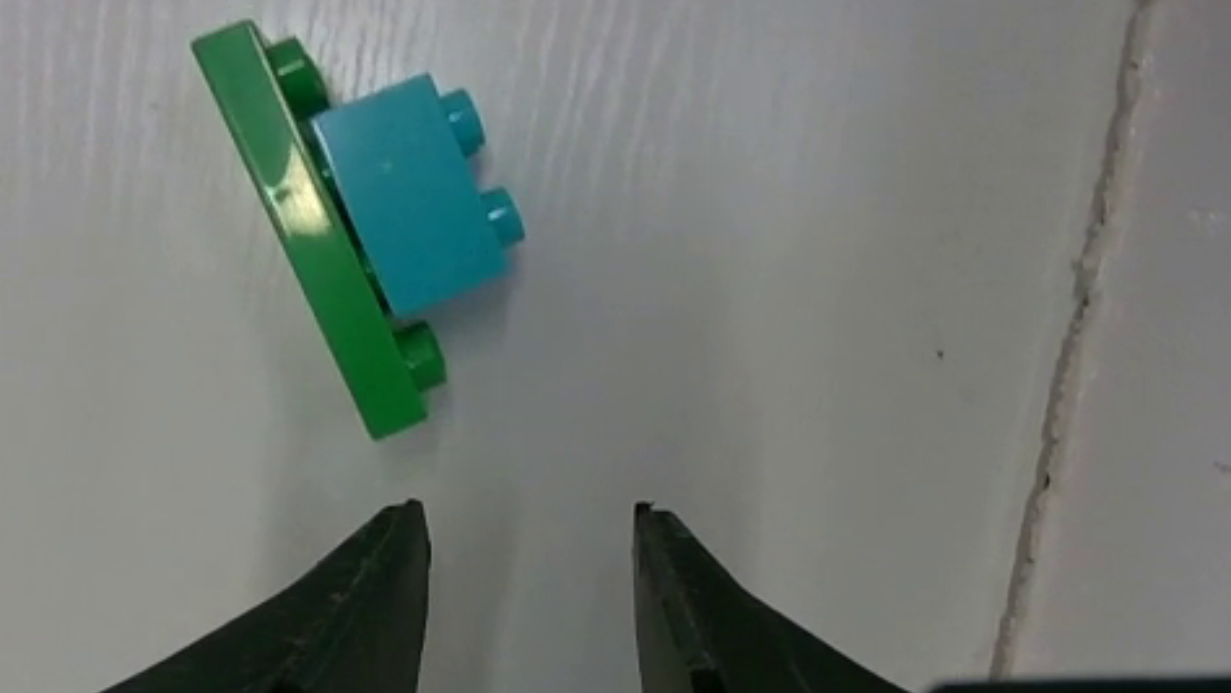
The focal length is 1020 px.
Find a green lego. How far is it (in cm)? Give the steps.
Pixel: (266, 84)
Edge pixels: (239, 25), (420, 422)
Apparent size = sqrt((420 - 239)^2 + (422 - 25)^2) = 436 px
Actual size ≈ 6.4 cm
Depth = focal length * actual size / apparent size = 1020 * 6.4 / 436 = 15.0 cm
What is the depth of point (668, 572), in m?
0.114
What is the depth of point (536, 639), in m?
0.197
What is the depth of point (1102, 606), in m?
0.208
